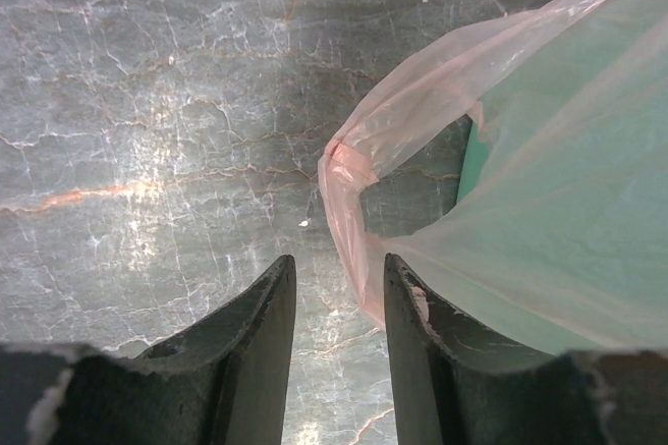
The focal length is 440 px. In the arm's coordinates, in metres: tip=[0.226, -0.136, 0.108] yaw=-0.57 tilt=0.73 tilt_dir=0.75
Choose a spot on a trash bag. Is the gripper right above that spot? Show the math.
Trash bag: at (602, 69)
Where the gripper would land: (301, 213)
Error right in the image ~ 0.160 m
Error up in the image ~ 0.076 m
Image right, in the arm's axes = (cos(yaw), sin(yaw)) = (cos(-0.57), sin(-0.57)) = (0.842, -0.540)
Image up, in the arm's axes = (-sin(yaw), cos(yaw)) = (0.540, 0.842)
Move = error right * image right + error up * image up = 0.160 * (0.842, -0.540) + 0.076 * (0.540, 0.842) = (0.176, -0.022) m
New position = tip + move = (0.226, -0.136) + (0.176, -0.022) = (0.402, -0.158) m
Distance to move = sqrt(0.176**2 + (-0.022)**2) = 0.177 m
Lined up (within 0.02 m)? 0.177 >= 0.02, so no
